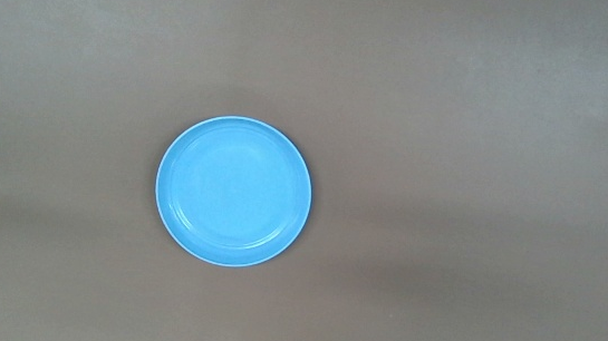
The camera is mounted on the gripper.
Estimate the plate @ (234, 195)'s real width, not how big it looks in the image. I need it in m. Roughly 0.198 m.
Estimate depth: the plate @ (234, 195). I need it in m. Its depth is about 0.569 m.
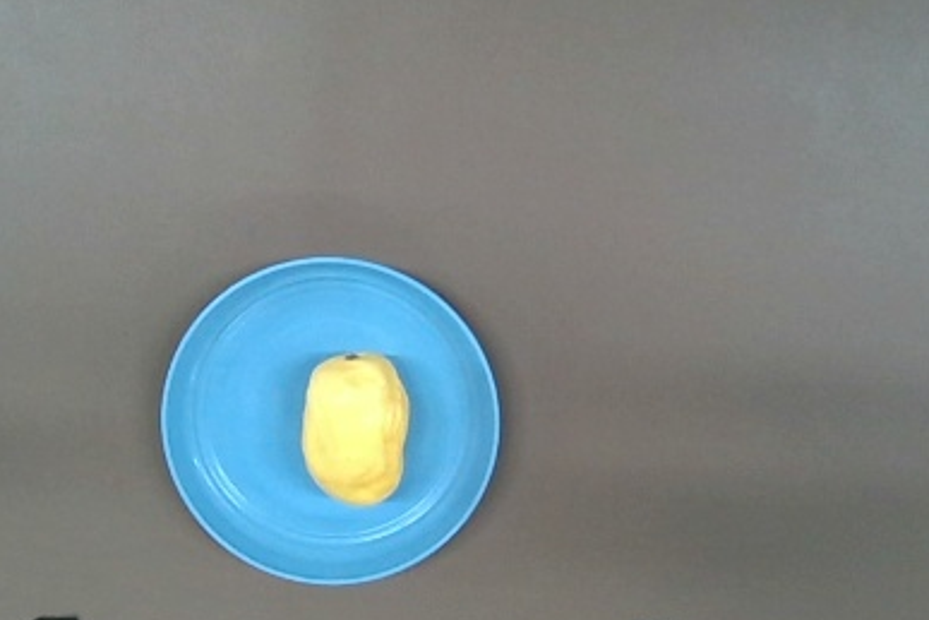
Estimate depth: the plate @ (231, 416). I need it in m. Its depth is about 0.561 m.
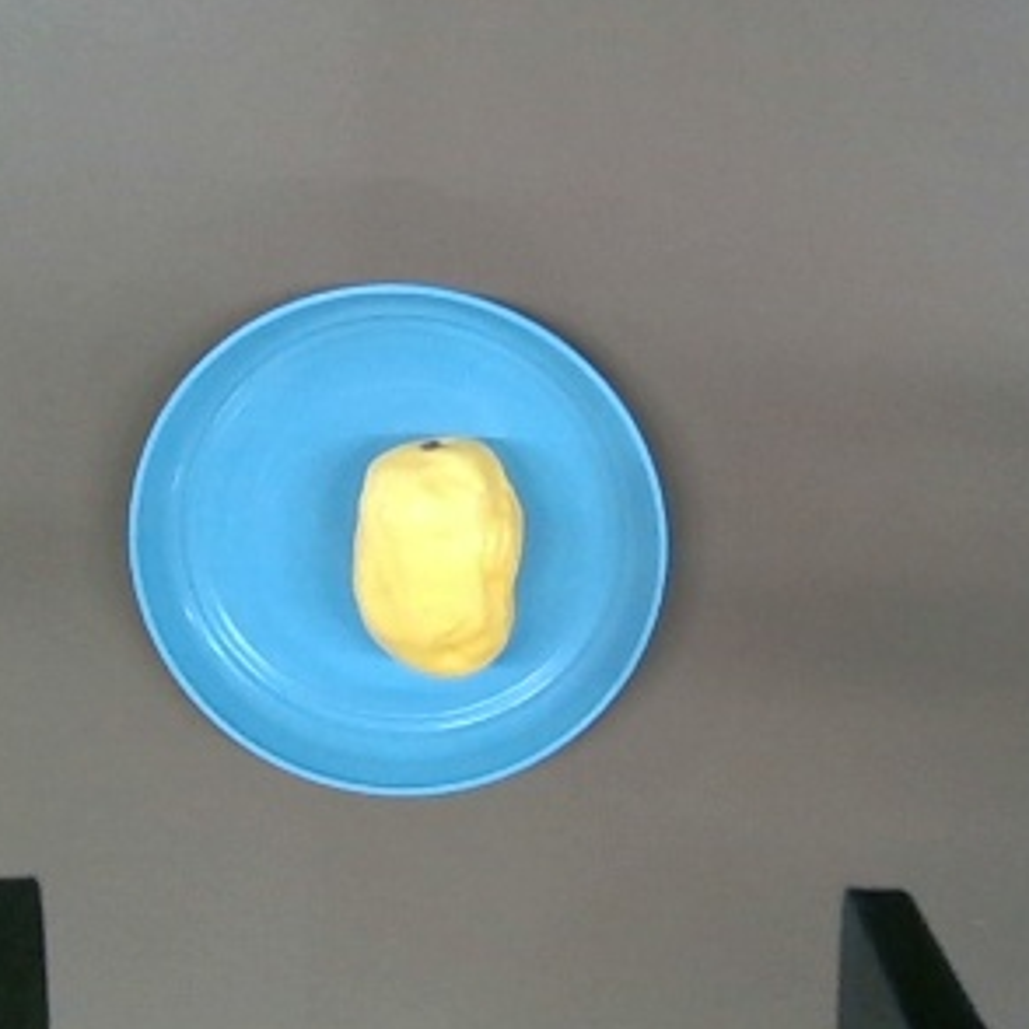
Estimate depth: the plate @ (267, 439). I need it in m. Its depth is about 0.507 m.
